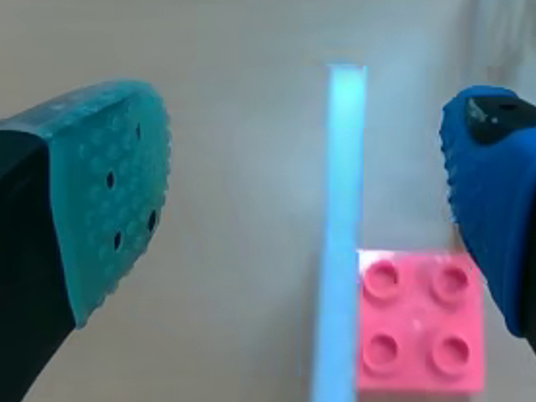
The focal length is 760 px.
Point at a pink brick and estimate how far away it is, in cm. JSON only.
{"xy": [422, 305], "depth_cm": 18.5}
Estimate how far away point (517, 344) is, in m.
0.203
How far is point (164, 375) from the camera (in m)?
0.193
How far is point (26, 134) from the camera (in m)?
0.080
